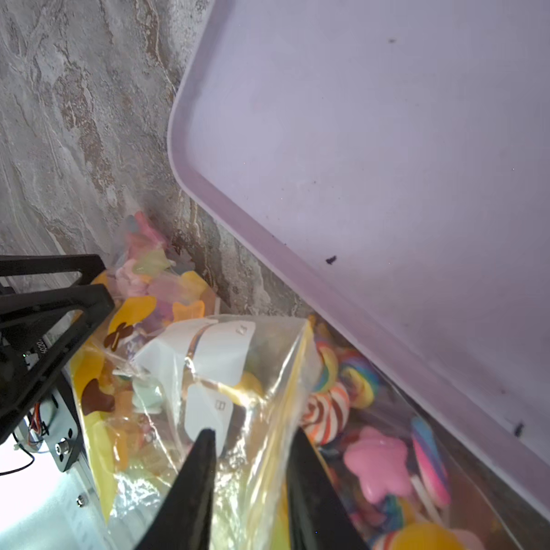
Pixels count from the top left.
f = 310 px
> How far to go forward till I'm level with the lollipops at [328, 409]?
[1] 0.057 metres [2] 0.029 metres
[2]
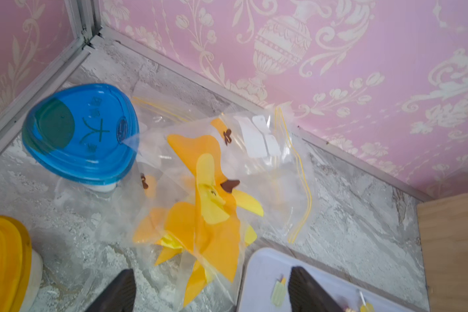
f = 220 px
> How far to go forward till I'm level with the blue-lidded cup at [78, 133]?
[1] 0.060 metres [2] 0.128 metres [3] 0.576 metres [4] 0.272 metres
[2]
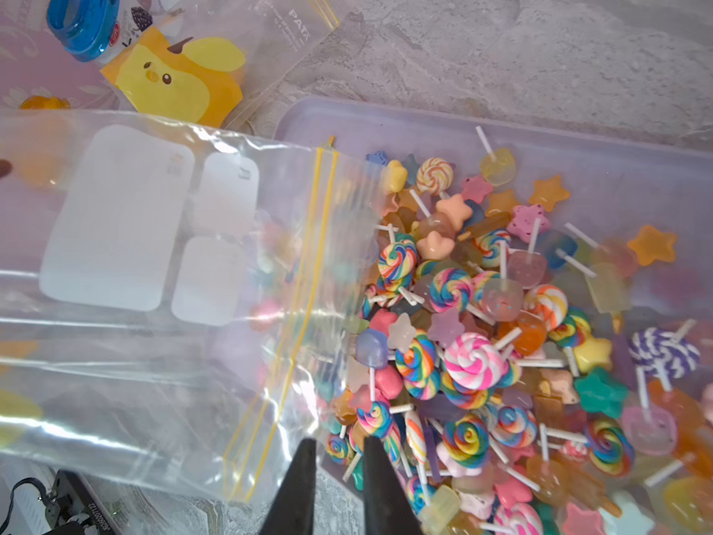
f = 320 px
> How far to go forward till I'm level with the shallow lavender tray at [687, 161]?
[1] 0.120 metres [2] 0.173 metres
[1]
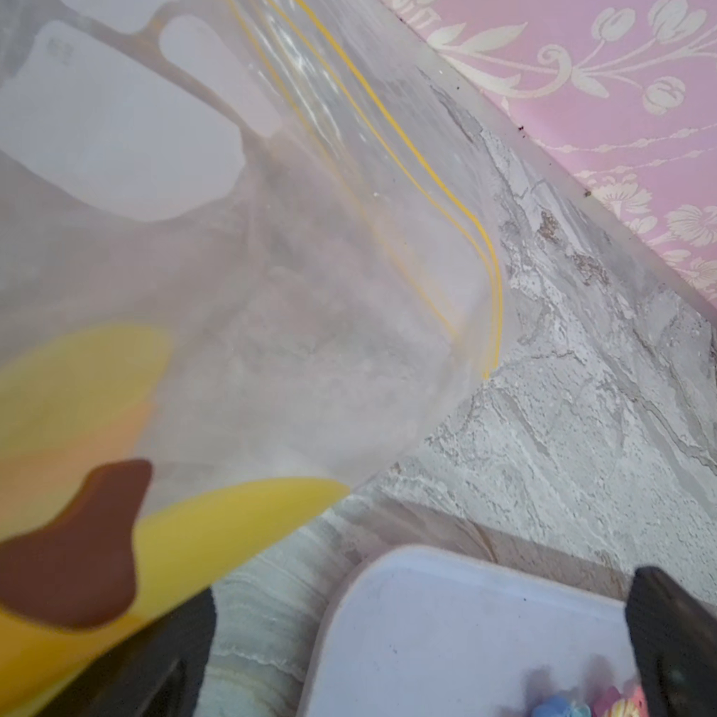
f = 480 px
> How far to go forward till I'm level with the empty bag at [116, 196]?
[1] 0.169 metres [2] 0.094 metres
[2]
